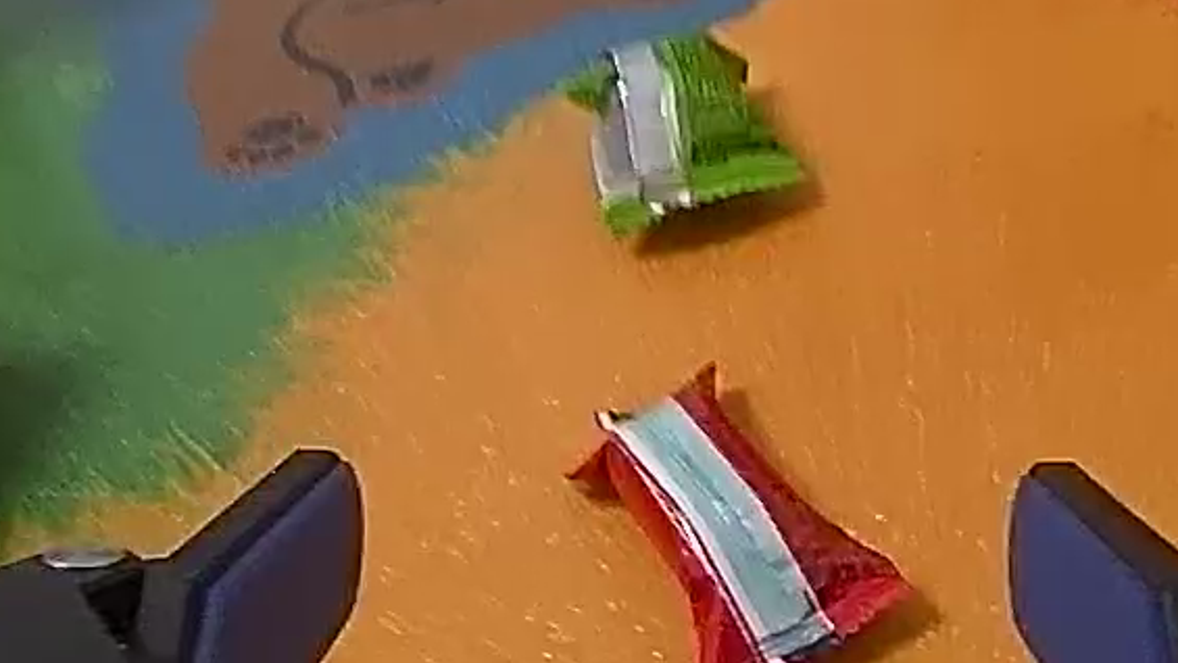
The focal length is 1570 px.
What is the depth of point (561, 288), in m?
0.33
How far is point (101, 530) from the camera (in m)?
0.30
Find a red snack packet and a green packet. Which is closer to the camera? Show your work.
Red snack packet: at (778, 584), depth ≈ 23.5 cm
Green packet: at (674, 124), depth ≈ 33.0 cm
Depths: 23.5 < 33.0
Closer: red snack packet
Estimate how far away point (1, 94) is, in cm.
49.4
